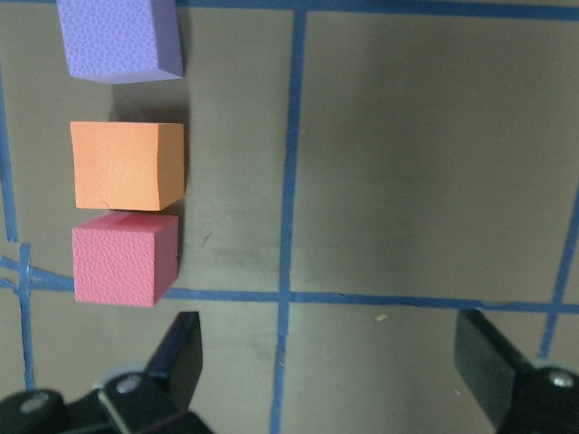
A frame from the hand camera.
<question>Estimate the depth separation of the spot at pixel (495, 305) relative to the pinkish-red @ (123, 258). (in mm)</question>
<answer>Approx. 68 millimetres.</answer>
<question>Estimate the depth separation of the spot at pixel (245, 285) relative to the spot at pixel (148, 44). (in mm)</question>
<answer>Approx. 110 millimetres.</answer>
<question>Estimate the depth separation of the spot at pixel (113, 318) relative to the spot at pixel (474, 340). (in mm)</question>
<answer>Approx. 260 millimetres.</answer>
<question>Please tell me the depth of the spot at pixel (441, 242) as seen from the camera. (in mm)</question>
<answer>Approx. 363 millimetres.</answer>
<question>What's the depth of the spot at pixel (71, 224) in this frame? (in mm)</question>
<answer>Approx. 365 millimetres.</answer>
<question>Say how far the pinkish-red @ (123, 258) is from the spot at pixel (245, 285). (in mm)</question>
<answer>Approx. 110 millimetres.</answer>
